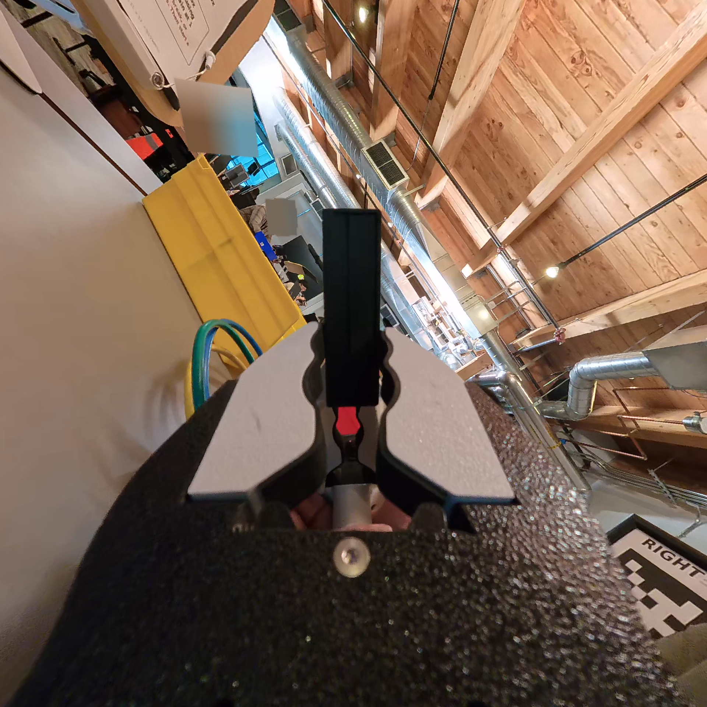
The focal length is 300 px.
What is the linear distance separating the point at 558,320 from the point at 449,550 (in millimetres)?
4422

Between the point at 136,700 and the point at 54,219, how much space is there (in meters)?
0.265

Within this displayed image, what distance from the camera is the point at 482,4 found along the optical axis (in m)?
2.135

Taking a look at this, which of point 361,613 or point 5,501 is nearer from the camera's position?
point 361,613

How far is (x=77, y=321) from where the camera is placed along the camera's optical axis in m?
0.160

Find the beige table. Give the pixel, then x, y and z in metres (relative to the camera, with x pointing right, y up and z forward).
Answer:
(77,306), at (-0.155, 0.026, 0.167)

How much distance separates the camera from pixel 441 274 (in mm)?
3872

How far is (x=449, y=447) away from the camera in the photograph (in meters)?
0.072

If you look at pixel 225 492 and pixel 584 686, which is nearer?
pixel 584 686

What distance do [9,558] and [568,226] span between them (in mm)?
3803

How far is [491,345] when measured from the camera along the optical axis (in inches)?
152.74

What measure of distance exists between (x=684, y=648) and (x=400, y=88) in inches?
204.67

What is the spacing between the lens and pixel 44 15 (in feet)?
7.501

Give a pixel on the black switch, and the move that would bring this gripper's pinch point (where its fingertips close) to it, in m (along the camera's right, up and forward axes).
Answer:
(351,290), offset (0.000, 0.015, -0.022)

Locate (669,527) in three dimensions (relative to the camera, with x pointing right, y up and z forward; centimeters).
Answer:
(284.1, -156.4, 266.6)

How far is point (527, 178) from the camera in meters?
2.995

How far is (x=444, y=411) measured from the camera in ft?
0.270

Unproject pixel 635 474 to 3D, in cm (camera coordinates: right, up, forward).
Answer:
(303.8, -130.2, 320.1)

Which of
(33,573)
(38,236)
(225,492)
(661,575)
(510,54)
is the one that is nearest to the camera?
(225,492)

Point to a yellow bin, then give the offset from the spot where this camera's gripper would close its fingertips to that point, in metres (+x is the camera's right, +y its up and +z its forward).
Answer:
(214,252), offset (-0.170, 0.113, 0.220)
